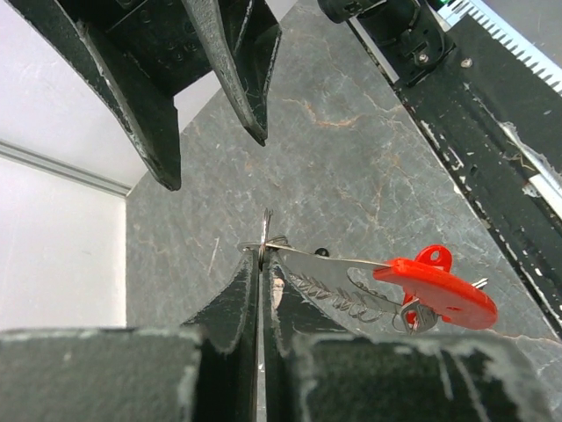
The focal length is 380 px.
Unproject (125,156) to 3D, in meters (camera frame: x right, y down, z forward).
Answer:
(-0.405, -0.140, 0.968)

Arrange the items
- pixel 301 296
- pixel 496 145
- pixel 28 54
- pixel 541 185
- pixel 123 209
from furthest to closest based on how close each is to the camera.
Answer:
1. pixel 123 209
2. pixel 28 54
3. pixel 496 145
4. pixel 541 185
5. pixel 301 296

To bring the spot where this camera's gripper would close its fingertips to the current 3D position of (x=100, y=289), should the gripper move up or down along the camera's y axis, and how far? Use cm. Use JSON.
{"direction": "down", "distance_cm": 16.0}

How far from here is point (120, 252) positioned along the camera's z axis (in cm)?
92.5

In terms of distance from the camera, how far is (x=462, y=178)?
0.405 meters

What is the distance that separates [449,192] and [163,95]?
32.0 cm

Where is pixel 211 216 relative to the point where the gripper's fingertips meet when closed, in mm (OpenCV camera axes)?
(-123, -9, 554)

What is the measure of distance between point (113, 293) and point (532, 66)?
0.861m

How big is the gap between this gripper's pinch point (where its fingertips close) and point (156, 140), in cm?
7.9

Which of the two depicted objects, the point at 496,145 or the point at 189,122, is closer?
the point at 496,145

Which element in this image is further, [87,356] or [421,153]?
[421,153]

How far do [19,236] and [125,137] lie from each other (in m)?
0.324

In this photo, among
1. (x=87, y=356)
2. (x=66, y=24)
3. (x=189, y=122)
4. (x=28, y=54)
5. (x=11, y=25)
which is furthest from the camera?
(x=189, y=122)

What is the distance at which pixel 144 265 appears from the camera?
831 millimetres

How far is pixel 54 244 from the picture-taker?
2.715 ft

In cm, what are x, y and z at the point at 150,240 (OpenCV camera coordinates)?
(-29.4, 6.6, 84.3)

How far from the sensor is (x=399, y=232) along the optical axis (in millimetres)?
436

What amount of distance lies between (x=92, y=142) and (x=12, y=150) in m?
0.175

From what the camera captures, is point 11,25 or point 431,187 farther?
point 11,25

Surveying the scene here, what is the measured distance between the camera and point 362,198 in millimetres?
486

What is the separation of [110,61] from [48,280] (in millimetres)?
757

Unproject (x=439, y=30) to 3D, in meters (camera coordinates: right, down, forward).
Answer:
(0.192, -0.219, 0.465)

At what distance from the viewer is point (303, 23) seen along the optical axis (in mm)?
689

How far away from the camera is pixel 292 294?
0.101 m

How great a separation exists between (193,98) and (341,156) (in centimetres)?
48.3

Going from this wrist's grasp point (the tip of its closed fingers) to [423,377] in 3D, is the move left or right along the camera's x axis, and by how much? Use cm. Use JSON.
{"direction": "right", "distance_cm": 1.9}

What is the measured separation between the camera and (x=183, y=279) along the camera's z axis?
70.8cm
